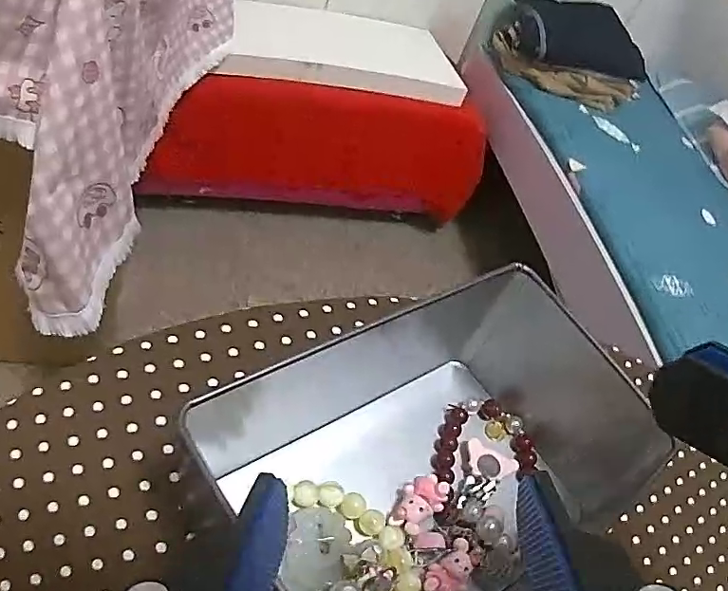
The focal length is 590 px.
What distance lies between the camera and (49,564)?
6.44 inches

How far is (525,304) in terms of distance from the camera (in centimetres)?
22.6

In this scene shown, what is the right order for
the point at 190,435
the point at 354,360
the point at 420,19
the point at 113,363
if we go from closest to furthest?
the point at 190,435 → the point at 354,360 → the point at 113,363 → the point at 420,19

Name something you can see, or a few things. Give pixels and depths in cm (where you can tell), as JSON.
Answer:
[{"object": "red stool", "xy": [310, 141], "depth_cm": 118.0}, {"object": "round brown polka-dot table", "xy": [26, 521], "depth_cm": 17.0}, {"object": "dark red bead bracelet", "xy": [453, 440]}, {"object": "open silver tin box", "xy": [581, 388], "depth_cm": 21.3}, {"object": "blue sheet", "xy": [709, 236], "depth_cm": 105.2}, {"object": "pale green bead bracelet", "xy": [353, 511]}]

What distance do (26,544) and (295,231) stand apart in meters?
1.187

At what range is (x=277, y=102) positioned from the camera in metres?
1.091

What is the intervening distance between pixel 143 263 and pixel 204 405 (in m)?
1.093

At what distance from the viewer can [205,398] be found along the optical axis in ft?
0.489

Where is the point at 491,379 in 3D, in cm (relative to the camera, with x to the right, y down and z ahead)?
(5.6, 3.7, 25.5)

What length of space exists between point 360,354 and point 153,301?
39.57 inches

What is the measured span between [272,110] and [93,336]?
0.547 metres

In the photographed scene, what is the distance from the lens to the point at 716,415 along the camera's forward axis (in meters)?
0.106

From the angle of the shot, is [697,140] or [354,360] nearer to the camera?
[354,360]

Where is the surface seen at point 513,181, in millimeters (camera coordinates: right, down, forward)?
(316, -248, 1217)

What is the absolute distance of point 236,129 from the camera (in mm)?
1117

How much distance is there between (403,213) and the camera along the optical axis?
147.9 cm

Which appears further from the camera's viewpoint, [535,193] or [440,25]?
[440,25]

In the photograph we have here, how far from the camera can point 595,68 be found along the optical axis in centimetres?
121.1
